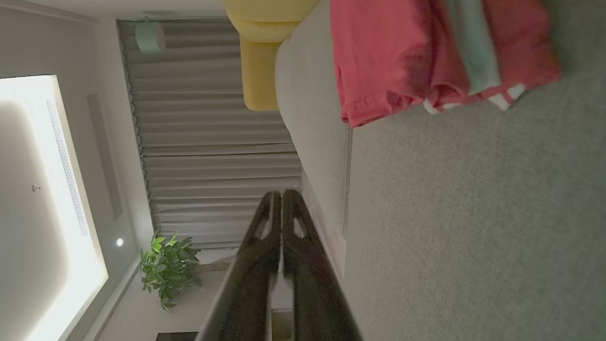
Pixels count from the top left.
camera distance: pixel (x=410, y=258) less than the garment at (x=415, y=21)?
no
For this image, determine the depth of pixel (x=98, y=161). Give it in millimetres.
~3214mm
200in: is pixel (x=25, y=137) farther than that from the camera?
no
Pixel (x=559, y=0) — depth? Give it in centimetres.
~12.0cm
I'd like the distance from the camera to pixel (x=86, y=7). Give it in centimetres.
~244.9cm
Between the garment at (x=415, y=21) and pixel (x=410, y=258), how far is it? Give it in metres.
~0.172m
